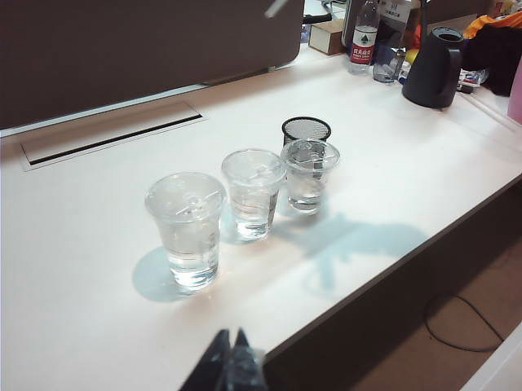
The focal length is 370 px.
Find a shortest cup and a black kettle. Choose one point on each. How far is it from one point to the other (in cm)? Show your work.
Shortest cup: at (311, 158), depth ≈ 60.1 cm
Black kettle: at (430, 85), depth ≈ 96.6 cm
Gap in the image plane ≈ 41.7 cm
Depth gap = 96.6 - 60.1 = 36.5 cm
Total distance = sqrt(gap in the image plane^2 + depth gap^2) = sqrt(41.7^2 + 36.5^2) = 55.4 cm
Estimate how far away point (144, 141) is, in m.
0.797
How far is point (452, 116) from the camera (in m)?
0.969
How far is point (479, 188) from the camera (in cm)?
73.6
